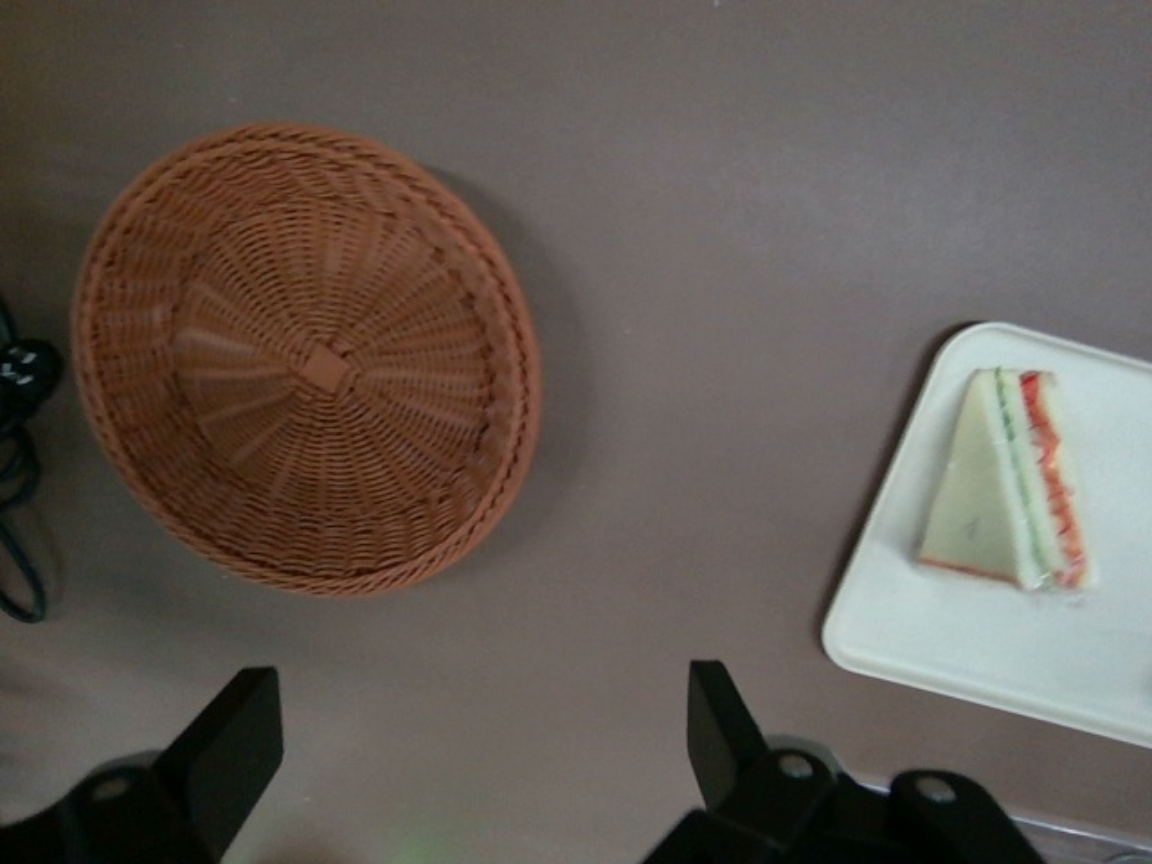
How far away from the viewer does the basket at pixel (306, 342) sit? -> 46.7 cm
Please work out how wide the basket at pixel (306, 342) is. -> 28.9 cm
